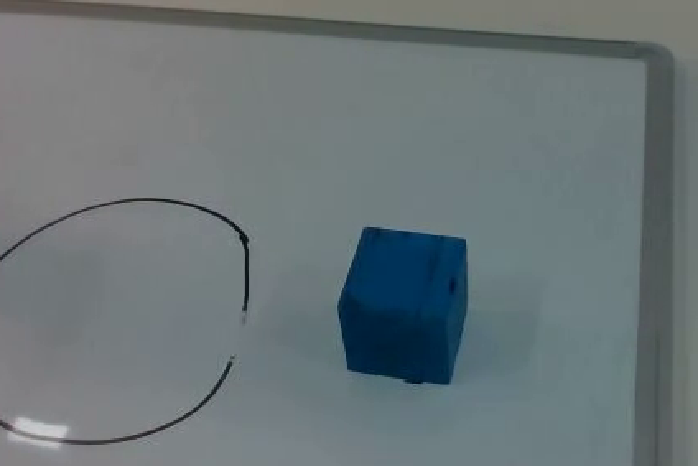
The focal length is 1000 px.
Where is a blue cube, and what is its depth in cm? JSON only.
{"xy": [405, 302], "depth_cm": 43.2}
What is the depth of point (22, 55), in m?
0.636
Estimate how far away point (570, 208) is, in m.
0.543
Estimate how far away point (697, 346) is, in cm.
48.8
